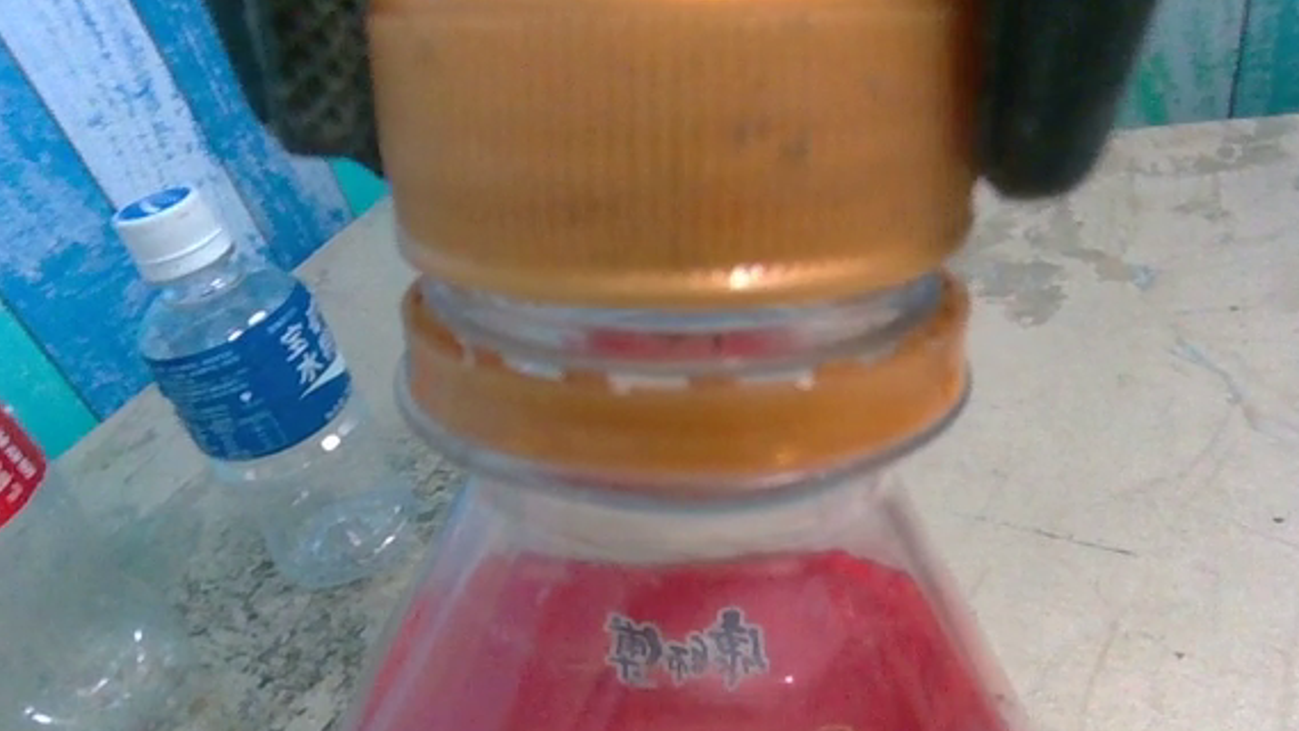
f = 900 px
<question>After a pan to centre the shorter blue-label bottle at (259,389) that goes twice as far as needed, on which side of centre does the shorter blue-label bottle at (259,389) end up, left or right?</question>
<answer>right</answer>
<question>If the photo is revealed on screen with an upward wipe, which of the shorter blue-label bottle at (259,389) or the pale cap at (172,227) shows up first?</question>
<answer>the shorter blue-label bottle</answer>
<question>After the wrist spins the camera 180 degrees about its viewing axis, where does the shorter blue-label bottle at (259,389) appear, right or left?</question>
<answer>right</answer>
